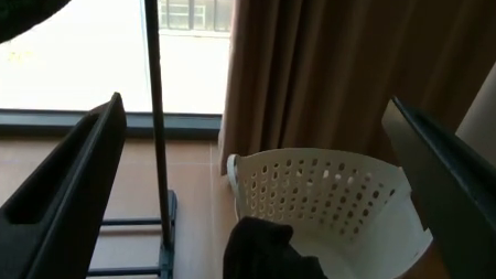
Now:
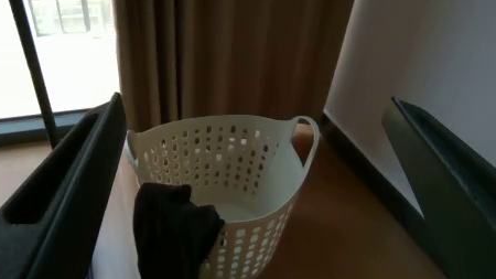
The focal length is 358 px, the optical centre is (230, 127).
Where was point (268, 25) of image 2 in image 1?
[397, 55]
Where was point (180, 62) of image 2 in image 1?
[293, 83]
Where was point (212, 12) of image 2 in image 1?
[337, 35]
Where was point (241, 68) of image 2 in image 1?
[357, 98]
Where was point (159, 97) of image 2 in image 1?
[264, 116]
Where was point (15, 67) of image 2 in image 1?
[131, 65]
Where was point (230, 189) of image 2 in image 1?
[326, 228]
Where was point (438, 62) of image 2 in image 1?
out of view
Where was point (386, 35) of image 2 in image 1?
out of view
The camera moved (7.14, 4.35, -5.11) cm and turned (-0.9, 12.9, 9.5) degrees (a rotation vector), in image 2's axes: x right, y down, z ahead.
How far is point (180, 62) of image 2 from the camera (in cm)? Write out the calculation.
Match in image 1: (293, 83)
Lens distortion: small
Corrected for the turn = (293, 83) rotated by (0.9, -12.9, -9.5) degrees = (204, 75)
Disparity in x = 204 - 180 = 24 px
Pixels from centre = 204 - 230 = -26 px
Depth = (focal length * move right - pixels from centre * move ahead) / disparity = (358 * 7.14 - (-26) * (-5.11)) / 24 = (2556.12 - 132.86) / 24 = 2423.26 / 24 = 101.0 cm
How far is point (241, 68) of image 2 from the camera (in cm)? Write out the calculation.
Match in image 1: (357, 98)
Lens distortion: small
Corrected for the turn = (357, 98) rotated by (0.9, -12.9, -9.5) degrees = (266, 81)
Disparity in x = 266 - 241 = 25 px
Pixels from centre = 266 - 230 = 36 px
Depth = (focal length * move right - pixels from centre * move ahead) / disparity = (358 * 7.14 - 36 * (-5.11)) / 25 = (2556.12 - (-183.96)) / 25 = 2740.08 / 25 = 109.6 cm
